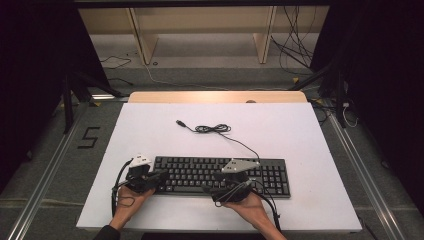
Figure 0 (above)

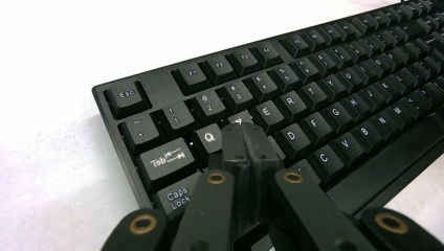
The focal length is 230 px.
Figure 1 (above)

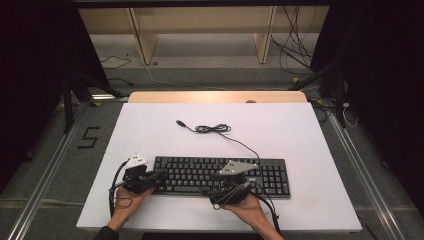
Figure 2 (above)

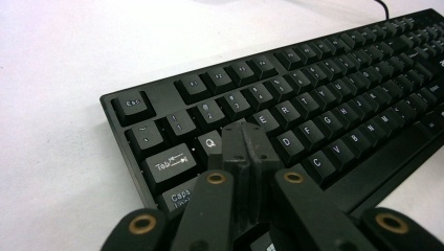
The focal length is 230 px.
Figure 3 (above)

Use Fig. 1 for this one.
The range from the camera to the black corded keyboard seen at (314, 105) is 14 cm.
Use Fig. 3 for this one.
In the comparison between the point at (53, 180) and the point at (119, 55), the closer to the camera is the point at (53, 180).
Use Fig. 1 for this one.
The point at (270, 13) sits 22 cm from the camera.
